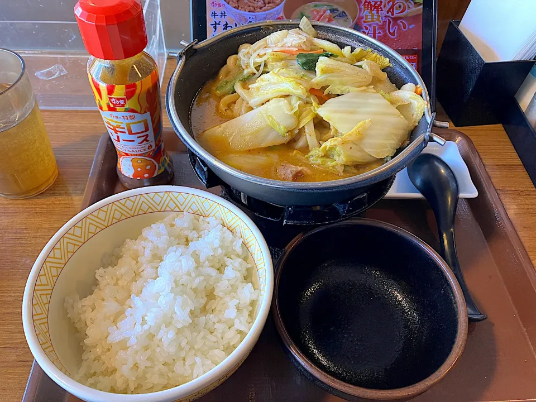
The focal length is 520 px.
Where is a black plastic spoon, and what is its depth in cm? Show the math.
Position in the image: (444, 212)
Endpoints: (424, 153), (474, 319)
Size in pixels = √((474 - 424)² + (319 - 153)²) = 173 px
True size ≈ 12.6 cm
Depth = focal length × true size / size in pixels = 520 × 12.6 / 173 = 37.9 cm
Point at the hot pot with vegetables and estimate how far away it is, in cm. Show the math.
Position in the image: (298, 111)
Endpoints: (166, 98), (430, 123)
Size in pixels = √((430 - 166)² + (123 - 98)²) = 265 px
True size ≈ 17.8 cm
Depth = focal length × true size / size in pixels = 520 × 17.8 / 265 = 34.9 cm
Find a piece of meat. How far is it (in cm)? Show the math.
Position in the image: (291, 172)
Endpoints: (277, 171), (310, 172)
Size in pixels = √((310 - 277)² + (172 - 171)²) = 33 px
True size ≈ 2.1 cm
Depth = focal length × true size / size in pixels = 520 × 2.1 / 33 = 33.1 cm
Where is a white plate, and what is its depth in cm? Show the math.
Position in the image: (452, 162)
Endpoints: (385, 195), (467, 166)
Size in pixels = √((467 - 385)² + (195 - 166)²) = 87 px
True size ≈ 6.7 cm
Depth = focal length × true size / size in pixels = 520 × 6.7 / 87 = 40.0 cm
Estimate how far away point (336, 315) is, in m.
0.339
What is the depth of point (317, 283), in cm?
35.9
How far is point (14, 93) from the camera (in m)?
0.350
